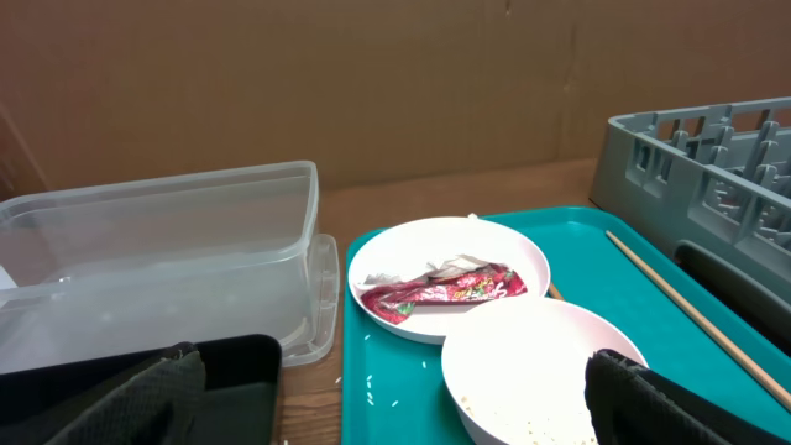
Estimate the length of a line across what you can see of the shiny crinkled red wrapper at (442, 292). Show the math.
Physical span ~ 13.4 cm
Endpoints: (369, 308), (519, 277)
Apparent span = sqrt((519 - 369)**2 + (308 - 277)**2) = 153 px
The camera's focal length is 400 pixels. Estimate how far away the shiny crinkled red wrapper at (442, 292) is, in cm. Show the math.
Distance from the camera = focal length * physical span / apparent span = 400 * 13.4 / 153 = 35.0 cm
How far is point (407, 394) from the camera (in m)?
0.28
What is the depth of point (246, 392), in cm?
29.7
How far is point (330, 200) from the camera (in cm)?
58.9
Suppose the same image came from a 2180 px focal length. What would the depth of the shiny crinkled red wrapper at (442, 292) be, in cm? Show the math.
Distance from the camera = focal length * physical span / apparent span = 2180 * 13.4 / 153 = 190.9 cm
